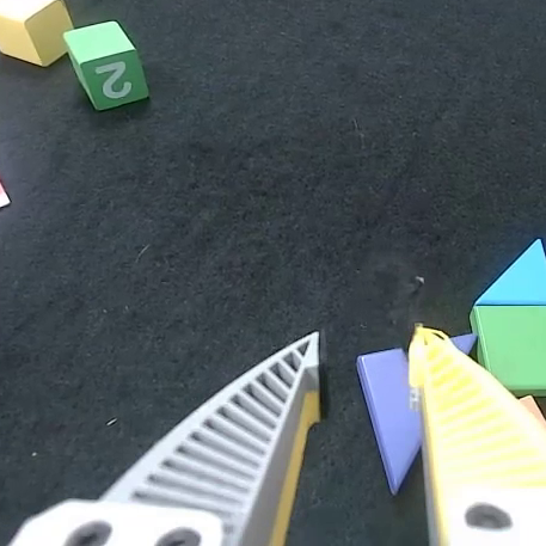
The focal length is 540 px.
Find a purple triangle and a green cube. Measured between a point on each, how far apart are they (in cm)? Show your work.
Purple triangle: at (388, 417), depth ≈ 17.9 cm
Green cube: at (108, 65), depth ≈ 25.7 cm
Difference in the image plane ≈ 19.1 cm
Depth difference = 25.7 - 17.9 = 7.8 cm
Straight-line distance = sqrt(difference in the image plane^2 + depth difference^2) = sqrt(19.1^2 + 7.8^2) = 20.6 cm
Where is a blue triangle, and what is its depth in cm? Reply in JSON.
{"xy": [520, 277], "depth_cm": 21.7}
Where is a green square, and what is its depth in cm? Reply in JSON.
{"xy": [525, 345], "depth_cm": 19.8}
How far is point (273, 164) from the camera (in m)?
0.256
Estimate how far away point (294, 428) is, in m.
0.108
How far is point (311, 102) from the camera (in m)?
0.284
